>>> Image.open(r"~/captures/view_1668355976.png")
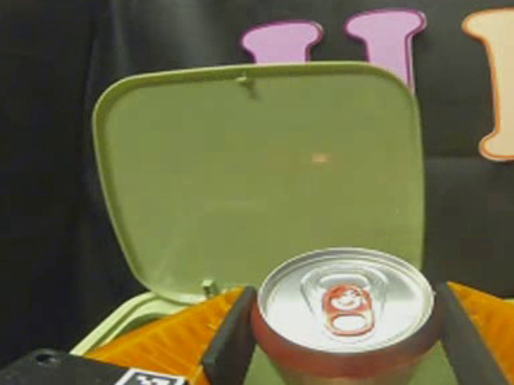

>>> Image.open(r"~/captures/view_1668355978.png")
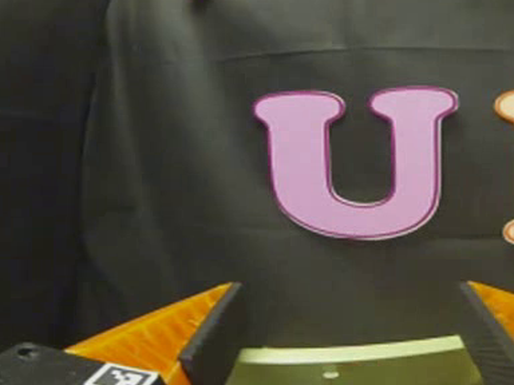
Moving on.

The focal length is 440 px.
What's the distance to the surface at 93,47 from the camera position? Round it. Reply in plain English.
I'd estimate 0.79m.
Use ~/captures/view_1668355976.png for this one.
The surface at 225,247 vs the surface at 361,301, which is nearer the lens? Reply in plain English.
Looks like the surface at 361,301.
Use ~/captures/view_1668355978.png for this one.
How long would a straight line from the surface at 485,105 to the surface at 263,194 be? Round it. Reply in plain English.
Roughly 0.40m.
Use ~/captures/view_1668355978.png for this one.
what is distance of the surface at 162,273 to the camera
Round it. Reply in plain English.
It's about 0.89m away.
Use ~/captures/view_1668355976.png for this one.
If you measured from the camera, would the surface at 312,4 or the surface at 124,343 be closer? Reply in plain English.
The surface at 124,343 is closer to the camera.
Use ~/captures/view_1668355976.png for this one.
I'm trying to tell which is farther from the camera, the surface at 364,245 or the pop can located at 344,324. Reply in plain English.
I think the surface at 364,245.
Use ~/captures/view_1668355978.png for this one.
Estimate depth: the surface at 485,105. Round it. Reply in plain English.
Close to 0.55m.
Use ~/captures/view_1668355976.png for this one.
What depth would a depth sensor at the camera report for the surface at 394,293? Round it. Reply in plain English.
The depth is 0.14m.
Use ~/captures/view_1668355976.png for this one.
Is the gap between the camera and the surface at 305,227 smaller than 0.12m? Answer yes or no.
no
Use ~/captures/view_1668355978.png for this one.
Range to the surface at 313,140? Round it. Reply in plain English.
Estimated at 0.67m.
